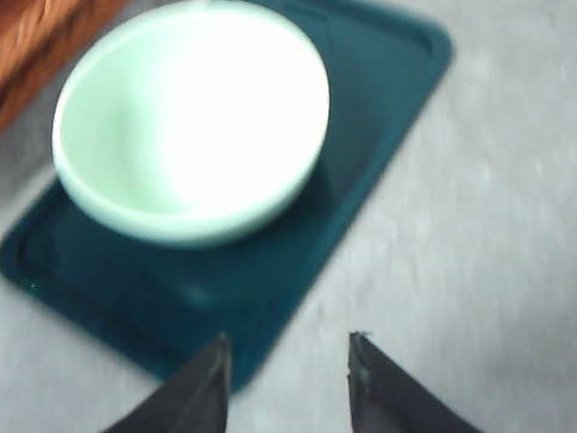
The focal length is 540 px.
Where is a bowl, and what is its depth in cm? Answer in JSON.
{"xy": [190, 124], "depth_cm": 31.1}
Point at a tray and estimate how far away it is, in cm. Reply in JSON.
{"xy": [151, 301], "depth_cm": 28.1}
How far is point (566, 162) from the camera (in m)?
0.29
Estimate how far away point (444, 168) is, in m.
0.30
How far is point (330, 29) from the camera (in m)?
0.35
